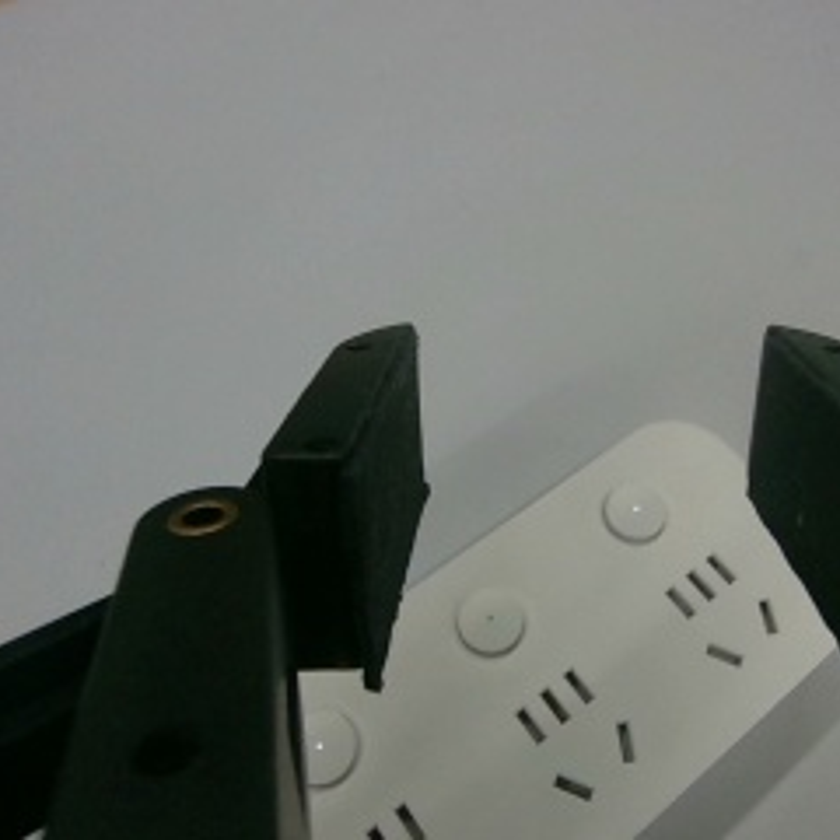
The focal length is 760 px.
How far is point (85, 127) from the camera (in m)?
0.29
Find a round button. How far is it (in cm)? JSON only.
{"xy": [491, 614], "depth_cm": 16.4}
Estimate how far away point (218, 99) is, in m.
0.30
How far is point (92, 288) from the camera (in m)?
0.25
